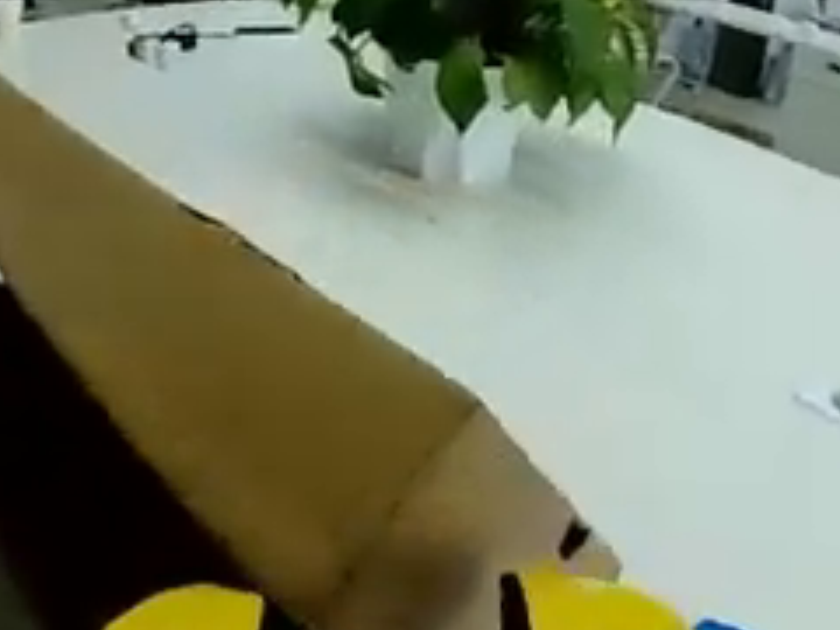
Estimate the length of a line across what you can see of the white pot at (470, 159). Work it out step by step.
Real size ≈ 12.8 cm
Opposite edges: (391, 119), (516, 133)
Size in the image = sqrt((516 - 391)^2 + (133 - 119)^2) = 126 px
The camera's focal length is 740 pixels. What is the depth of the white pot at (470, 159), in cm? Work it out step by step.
Distance = focal length * real size / size in the image = 740 * 12.8 / 126 = 75.2 cm
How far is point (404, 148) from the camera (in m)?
0.749
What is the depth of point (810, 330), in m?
0.531
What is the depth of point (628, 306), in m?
0.548
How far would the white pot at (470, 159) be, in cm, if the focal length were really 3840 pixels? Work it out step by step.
Distance = focal length * real size / size in the image = 3840 * 12.8 / 126 = 390.1 cm
